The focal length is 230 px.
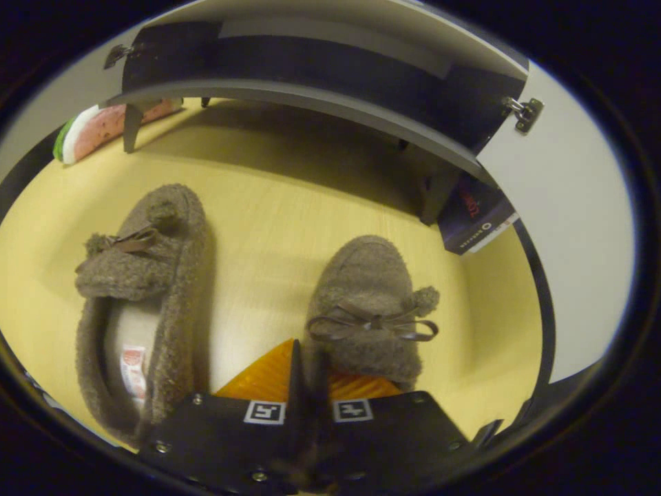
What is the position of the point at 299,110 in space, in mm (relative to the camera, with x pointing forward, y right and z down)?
(427, -62, -368)

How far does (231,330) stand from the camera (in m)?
0.137

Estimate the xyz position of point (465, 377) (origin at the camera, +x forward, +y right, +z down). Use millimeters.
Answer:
(173, 156, 159)

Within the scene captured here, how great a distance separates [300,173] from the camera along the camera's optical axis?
0.265 m

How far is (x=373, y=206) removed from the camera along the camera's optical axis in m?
0.273

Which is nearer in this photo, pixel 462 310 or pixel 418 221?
pixel 462 310

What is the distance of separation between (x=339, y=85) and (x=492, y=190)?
0.258m

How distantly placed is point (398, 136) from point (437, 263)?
6.83 inches

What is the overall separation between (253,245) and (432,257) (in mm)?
209

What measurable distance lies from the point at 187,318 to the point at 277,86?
23.7cm

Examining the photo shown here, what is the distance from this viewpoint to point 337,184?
0.275 m

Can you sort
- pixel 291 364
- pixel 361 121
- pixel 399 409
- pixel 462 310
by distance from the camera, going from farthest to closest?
1. pixel 462 310
2. pixel 361 121
3. pixel 291 364
4. pixel 399 409

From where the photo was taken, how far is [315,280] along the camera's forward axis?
0.607ft

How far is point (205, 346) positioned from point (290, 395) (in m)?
0.087

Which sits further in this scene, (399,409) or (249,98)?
(249,98)

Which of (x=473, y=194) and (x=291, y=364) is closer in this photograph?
(x=291, y=364)

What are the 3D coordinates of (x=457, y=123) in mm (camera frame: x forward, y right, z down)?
(258, 208, -221)

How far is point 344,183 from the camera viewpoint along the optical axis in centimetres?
28.1

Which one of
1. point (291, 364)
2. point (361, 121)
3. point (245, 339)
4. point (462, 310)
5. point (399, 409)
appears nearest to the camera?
point (399, 409)

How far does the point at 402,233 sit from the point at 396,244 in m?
0.026

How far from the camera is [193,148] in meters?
0.235

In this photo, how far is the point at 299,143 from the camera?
1.027 feet

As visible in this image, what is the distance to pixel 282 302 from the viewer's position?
0.164m
